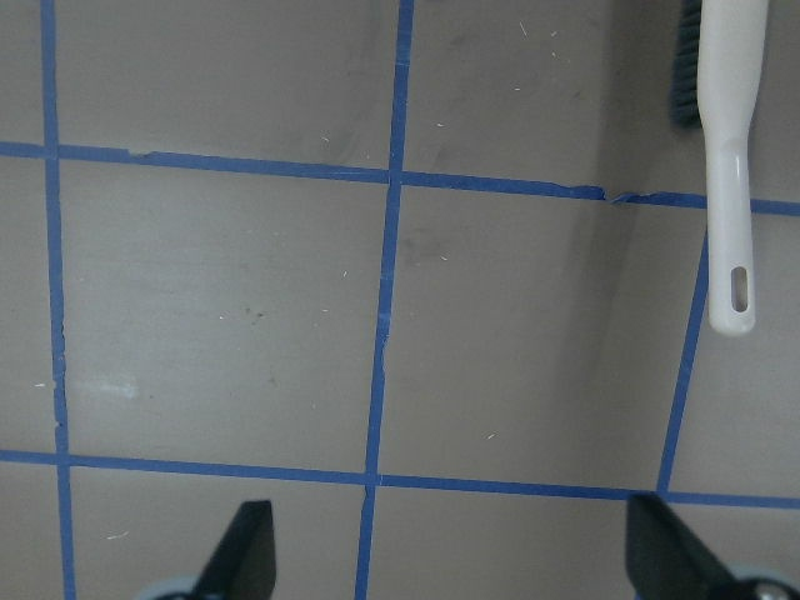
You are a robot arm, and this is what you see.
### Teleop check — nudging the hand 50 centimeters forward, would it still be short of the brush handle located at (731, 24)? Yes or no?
No

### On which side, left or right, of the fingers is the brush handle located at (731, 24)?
Right, that's it.

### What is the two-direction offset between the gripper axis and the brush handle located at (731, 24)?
It's 18.6 centimeters to the right and 20.6 centimeters up.

